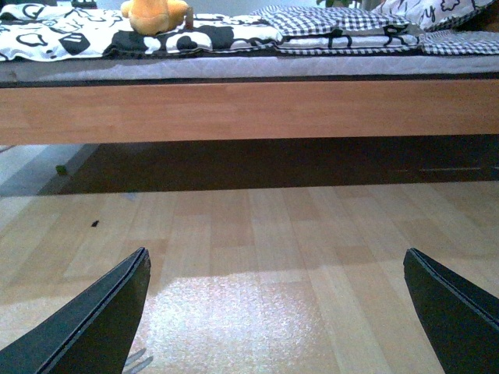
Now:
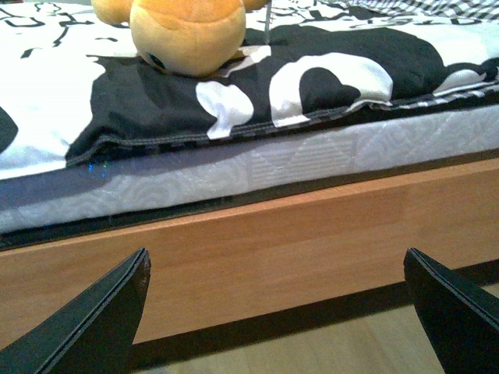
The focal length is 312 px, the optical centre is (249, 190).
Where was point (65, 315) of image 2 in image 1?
on the gripper
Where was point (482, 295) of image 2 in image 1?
on the gripper
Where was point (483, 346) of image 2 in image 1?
on the gripper
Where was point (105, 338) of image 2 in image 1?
on the gripper
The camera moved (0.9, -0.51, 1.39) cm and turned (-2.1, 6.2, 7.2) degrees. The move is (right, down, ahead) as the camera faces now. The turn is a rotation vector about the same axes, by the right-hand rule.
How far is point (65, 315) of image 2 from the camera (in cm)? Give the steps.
Match in image 1: it moves with the camera, so can't triangulate
Depth by eye ≈ 6.8 cm
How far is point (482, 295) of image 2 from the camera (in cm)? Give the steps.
Match in image 1: it moves with the camera, so can't triangulate
Depth by eye ≈ 7.5 cm
